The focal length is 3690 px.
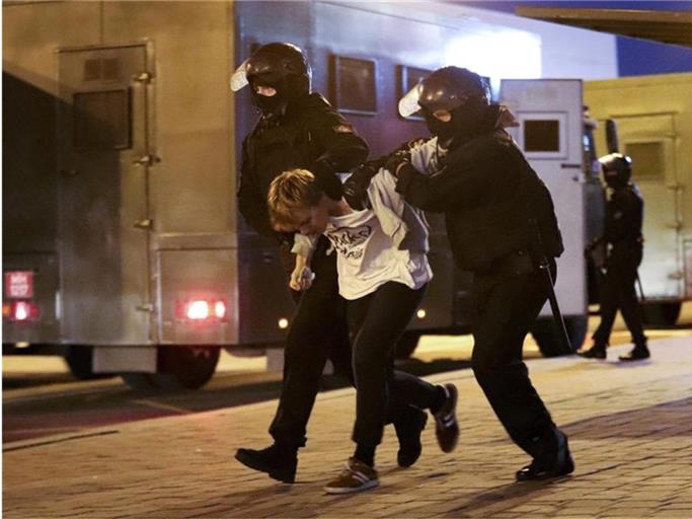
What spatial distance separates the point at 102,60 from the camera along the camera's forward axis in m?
25.1

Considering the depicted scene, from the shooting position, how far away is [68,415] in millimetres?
24829

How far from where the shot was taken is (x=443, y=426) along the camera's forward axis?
16.2 meters

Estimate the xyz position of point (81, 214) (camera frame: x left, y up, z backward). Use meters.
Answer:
(1.84, 0.31, -25.63)

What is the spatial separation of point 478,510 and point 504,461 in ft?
9.49

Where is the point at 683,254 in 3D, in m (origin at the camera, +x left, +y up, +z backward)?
(-3.56, 0.05, -38.97)

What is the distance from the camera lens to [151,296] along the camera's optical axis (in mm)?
24798

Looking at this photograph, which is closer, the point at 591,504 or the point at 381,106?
the point at 591,504

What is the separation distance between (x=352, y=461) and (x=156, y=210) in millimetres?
9790

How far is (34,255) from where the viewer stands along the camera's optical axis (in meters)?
26.0

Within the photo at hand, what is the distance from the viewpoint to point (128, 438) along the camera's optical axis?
2042cm

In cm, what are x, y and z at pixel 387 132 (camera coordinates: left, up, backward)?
(-29, 90, -2602)

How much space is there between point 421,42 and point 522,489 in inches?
484

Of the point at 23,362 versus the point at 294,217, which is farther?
the point at 23,362

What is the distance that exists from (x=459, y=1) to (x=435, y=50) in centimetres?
74

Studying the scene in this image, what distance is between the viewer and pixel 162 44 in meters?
24.6

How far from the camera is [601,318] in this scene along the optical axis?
2950 cm

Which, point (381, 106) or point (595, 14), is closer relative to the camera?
point (595, 14)

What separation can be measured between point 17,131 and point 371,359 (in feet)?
37.6

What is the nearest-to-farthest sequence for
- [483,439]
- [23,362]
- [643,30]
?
[483,439], [643,30], [23,362]

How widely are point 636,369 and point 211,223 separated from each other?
390cm

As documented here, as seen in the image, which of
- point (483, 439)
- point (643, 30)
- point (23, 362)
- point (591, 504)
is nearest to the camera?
point (591, 504)

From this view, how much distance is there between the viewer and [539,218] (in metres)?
15.0
